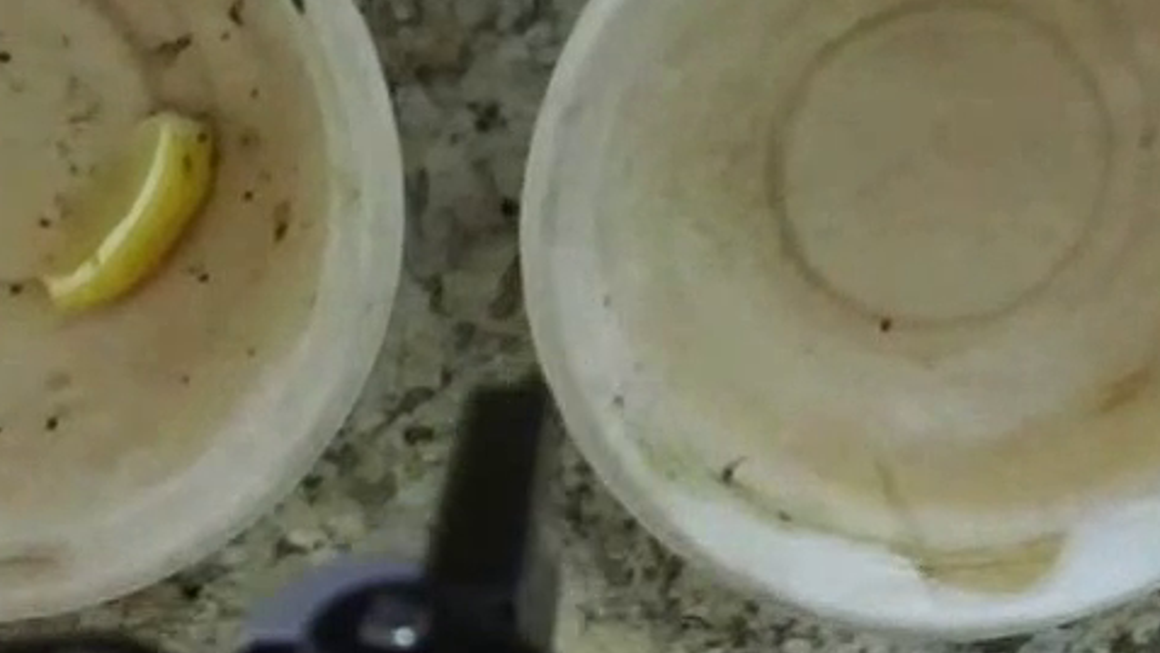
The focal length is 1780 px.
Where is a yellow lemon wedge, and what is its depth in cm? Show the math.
Position in the image: (141, 222)
Edge pixels: (80, 311), (203, 122)
Apparent span = sqrt((203 - 80)^2 + (311 - 122)^2) = 225 px
True span ≈ 5.4 cm
Distance = focal length * true span / apparent span = 1780 * 5.4 / 225 = 42.7 cm
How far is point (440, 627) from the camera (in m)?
0.116
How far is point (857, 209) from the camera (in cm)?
45.0
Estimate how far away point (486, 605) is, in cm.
12.3
